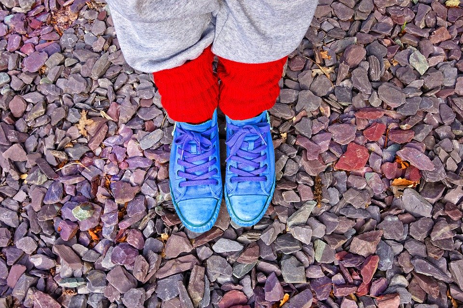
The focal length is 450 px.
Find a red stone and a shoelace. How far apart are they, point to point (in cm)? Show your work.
Red stone: at (353, 158), depth ≈ 92.2 cm
Shoelace: at (195, 158), depth ≈ 87.4 cm
Gap across the image ≈ 31.6 cm
Depth gap = 92.2 − 87.4 = 4.8 cm
Straight-line distance = √(gap across the image² + depth gap²) = √(31.6² + 4.8²) = 32.0 cm
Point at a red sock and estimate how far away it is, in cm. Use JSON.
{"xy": [189, 90], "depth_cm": 79.7}
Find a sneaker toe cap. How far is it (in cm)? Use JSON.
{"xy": [198, 211], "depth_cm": 85.4}
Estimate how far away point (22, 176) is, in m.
0.949
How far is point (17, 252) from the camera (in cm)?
88.1
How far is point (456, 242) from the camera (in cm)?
86.2
